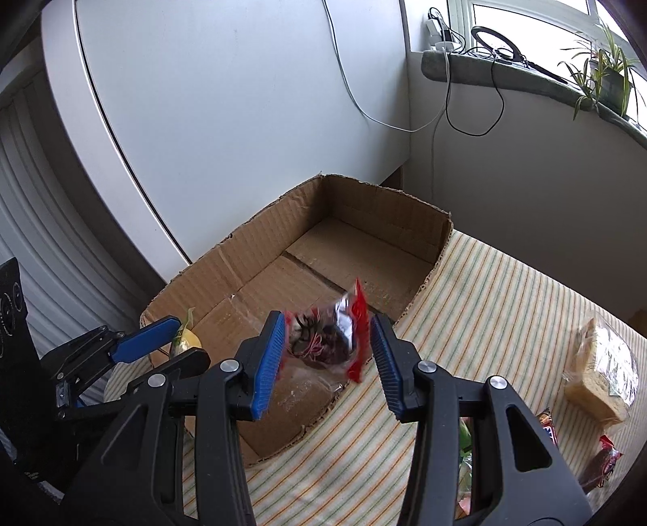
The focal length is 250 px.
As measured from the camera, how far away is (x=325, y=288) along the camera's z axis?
0.804ft

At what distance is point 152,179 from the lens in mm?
207

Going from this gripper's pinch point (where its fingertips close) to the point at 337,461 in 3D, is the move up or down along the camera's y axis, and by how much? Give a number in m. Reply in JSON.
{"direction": "down", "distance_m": 0.113}

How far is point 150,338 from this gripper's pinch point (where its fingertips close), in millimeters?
122

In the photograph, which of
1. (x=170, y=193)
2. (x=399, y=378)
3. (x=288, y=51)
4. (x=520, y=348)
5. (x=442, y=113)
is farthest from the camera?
(x=442, y=113)

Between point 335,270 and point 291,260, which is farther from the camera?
point 291,260

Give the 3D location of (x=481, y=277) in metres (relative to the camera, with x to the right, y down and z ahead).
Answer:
(0.162, 0.022, 0.221)

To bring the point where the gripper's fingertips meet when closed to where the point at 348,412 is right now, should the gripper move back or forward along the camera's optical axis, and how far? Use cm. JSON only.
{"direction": "forward", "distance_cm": 3.5}

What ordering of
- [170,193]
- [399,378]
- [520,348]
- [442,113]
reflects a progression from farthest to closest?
1. [442,113]
2. [170,193]
3. [520,348]
4. [399,378]

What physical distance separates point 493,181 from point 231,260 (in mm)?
608

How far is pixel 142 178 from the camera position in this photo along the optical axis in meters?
0.197

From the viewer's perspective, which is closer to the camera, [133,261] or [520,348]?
[520,348]

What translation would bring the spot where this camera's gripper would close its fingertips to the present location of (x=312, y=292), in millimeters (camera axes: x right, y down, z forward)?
(-13, -1, 115)

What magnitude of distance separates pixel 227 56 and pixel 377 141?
0.375 meters

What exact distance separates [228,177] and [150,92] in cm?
14.7

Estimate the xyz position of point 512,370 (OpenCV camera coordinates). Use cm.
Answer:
(16.2, 9.9, 15.3)

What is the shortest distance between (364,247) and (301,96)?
23.6 cm

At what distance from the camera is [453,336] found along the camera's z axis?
189 mm

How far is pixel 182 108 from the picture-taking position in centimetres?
19.7

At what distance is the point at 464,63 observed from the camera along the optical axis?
36.6 centimetres

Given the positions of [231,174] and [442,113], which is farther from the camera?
[442,113]

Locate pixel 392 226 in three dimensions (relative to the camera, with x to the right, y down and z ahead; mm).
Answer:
(72, -31, 258)

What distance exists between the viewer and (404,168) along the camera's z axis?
2.240 ft

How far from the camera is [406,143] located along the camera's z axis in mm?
603

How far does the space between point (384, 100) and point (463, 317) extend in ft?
1.541

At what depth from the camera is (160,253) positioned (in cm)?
24.1

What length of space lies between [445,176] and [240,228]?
0.576m
